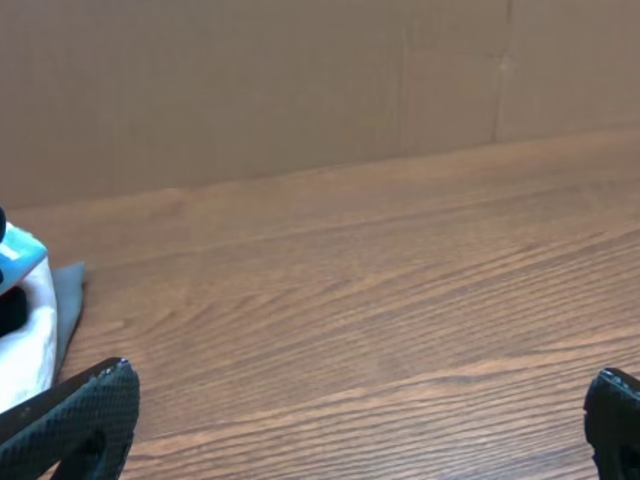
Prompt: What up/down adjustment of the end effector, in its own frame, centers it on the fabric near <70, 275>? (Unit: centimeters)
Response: down: 14.3 centimeters

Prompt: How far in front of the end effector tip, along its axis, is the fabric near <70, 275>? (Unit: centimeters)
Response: approx. 26.1 centimeters

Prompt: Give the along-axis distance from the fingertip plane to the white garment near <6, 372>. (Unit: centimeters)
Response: approx. 13.1 centimeters

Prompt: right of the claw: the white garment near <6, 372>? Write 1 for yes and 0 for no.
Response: 0

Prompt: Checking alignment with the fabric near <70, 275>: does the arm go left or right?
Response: left

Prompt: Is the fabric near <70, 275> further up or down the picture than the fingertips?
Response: up

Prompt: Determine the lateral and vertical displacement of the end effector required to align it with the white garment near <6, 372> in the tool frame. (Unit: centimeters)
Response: left: 20.6 centimeters, down: 12.5 centimeters

